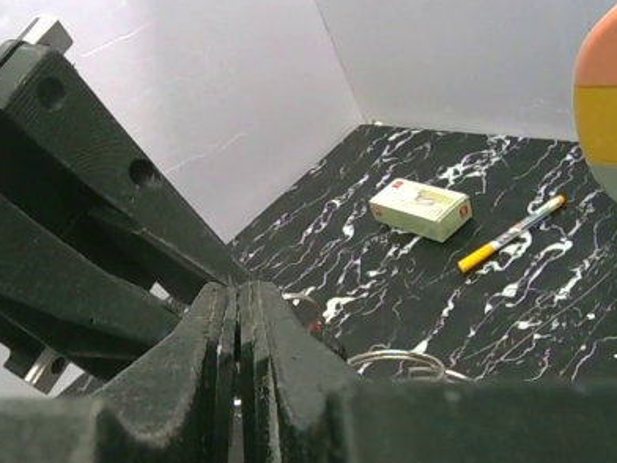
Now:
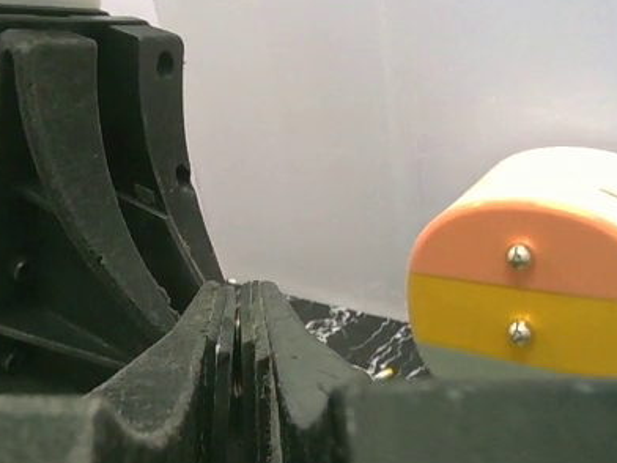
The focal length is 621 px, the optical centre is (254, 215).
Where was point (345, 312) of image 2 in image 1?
[505, 140]
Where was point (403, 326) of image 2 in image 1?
[574, 147]
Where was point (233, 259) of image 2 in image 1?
[376, 99]
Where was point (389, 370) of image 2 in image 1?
[560, 197]
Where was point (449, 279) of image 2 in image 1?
out of view
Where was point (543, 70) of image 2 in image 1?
out of view
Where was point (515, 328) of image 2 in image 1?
out of view
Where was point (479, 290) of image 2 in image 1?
out of view
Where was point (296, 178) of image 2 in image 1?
out of view
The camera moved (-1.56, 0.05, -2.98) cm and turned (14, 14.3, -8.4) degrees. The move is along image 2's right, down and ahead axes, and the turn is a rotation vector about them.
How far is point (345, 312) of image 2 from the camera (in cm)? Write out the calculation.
In image 1: (505, 140)
Lens distortion: small
With the camera's turn undone = (505, 140) rotated by (-14, -14.3, 8.4) degrees = (336, 317)
Parallax in x = 336 - 345 = -9 px, too small to triangulate
Depth ≈ 89.2 cm
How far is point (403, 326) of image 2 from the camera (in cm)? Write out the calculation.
In image 1: (574, 147)
Lens distortion: small
With the camera's turn undone = (574, 147) rotated by (-14, -14.3, 8.4) degrees = (394, 332)
Parallax in x = 394 - 403 = -9 px, too small to triangulate
Depth ≈ 82.9 cm
